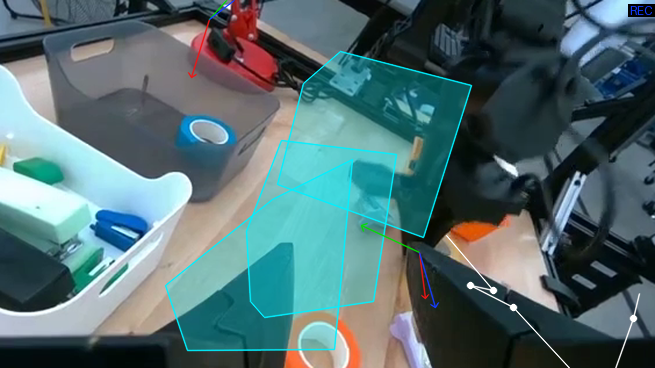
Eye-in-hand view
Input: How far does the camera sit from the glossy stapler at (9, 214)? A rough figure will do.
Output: Approximately 9 inches
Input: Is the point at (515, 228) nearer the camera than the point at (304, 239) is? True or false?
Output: False
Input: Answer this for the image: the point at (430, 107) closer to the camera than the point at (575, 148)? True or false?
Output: False
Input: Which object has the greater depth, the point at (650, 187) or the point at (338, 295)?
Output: The point at (650, 187)
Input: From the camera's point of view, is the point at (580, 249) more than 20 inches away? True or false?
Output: True
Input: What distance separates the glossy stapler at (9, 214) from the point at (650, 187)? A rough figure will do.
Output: Approximately 211 inches
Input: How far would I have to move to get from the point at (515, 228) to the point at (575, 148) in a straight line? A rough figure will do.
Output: Approximately 7 inches
